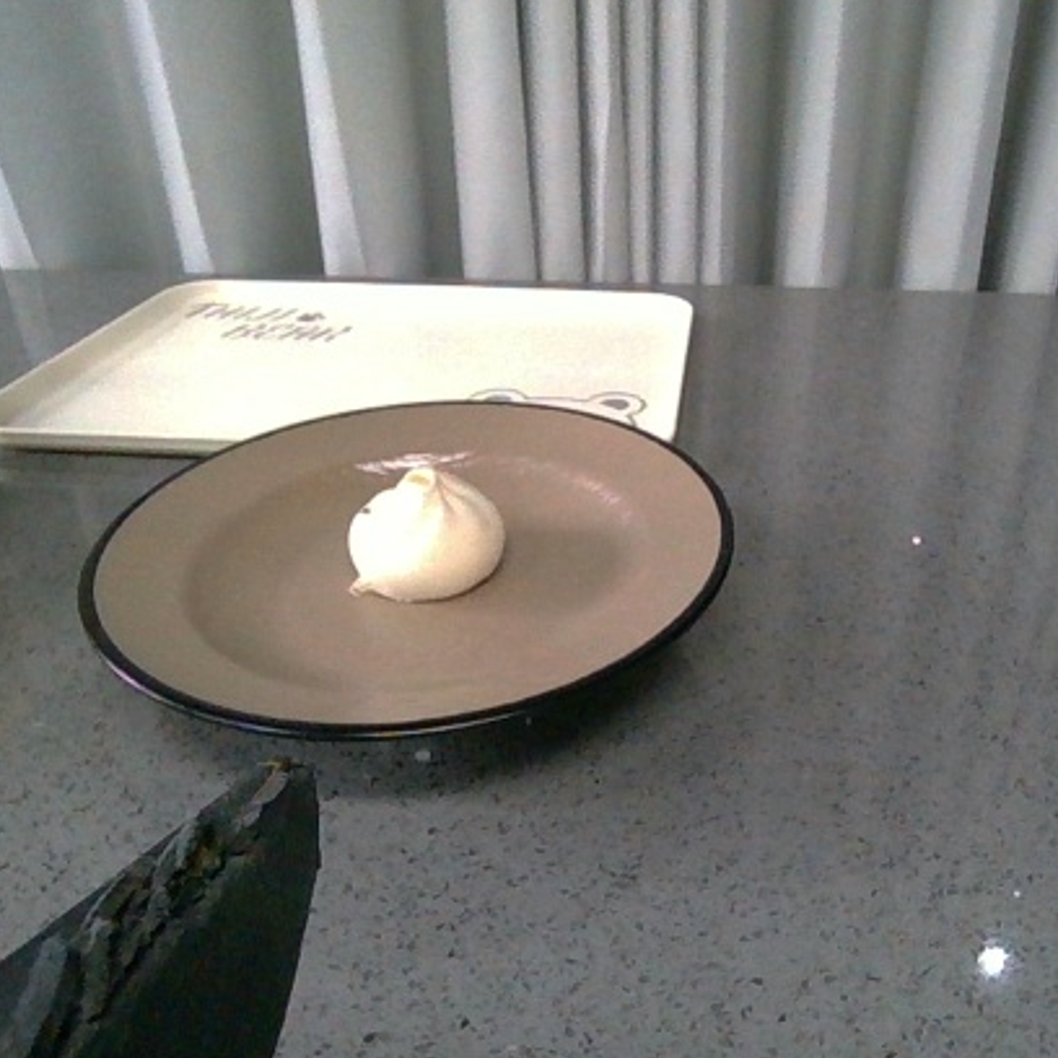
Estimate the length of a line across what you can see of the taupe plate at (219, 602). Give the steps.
True span ≈ 21.5 cm
Edges: (81, 610), (729, 529)
Span in pixels = √((729 - 81)² + (610 - 529)²) = 653 px
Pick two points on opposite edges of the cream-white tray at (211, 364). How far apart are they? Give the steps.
True span ≈ 38.3 cm
Edges: (37, 366), (683, 366)
Span in pixels = 683 - 37 = 646 px
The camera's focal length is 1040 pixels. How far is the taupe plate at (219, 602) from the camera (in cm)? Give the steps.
Depth = focal length × true span / span in pixels = 1040 × 21.5 / 653 = 34.2 cm
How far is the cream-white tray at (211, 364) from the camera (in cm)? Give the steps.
Depth = focal length × true span / span in pixels = 1040 × 38.3 / 646 = 61.7 cm
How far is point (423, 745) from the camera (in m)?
0.344
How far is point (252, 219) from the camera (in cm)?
82.1
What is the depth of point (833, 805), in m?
0.319
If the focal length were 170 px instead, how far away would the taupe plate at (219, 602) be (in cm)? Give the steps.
Depth = focal length × true span / span in pixels = 170 × 21.5 / 653 = 5.6 cm
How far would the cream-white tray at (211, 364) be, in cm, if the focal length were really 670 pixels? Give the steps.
Depth = focal length × true span / span in pixels = 670 × 38.3 / 646 = 39.7 cm
